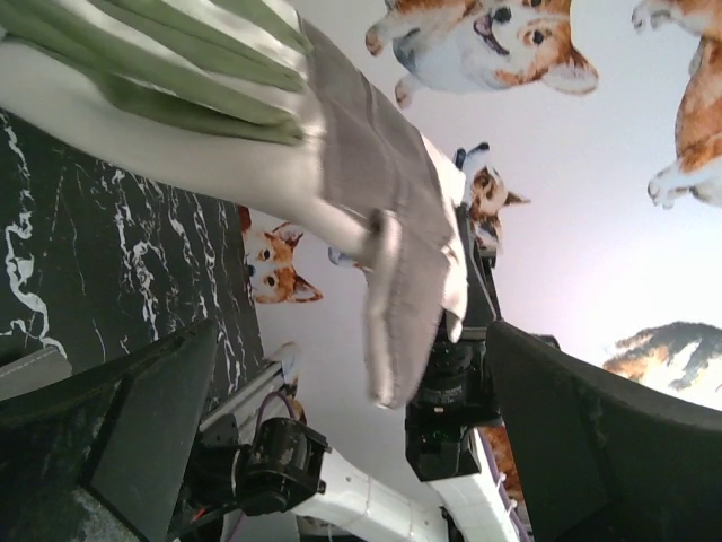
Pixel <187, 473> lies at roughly 0.47 metres from the camera.
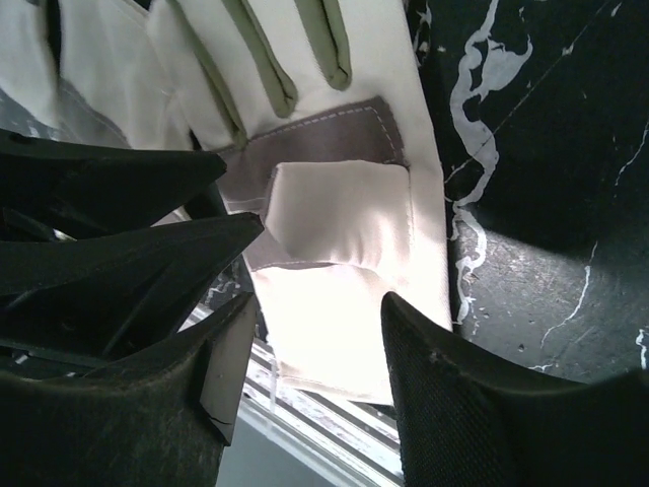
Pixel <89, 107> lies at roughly 0.29 metres from the camera.
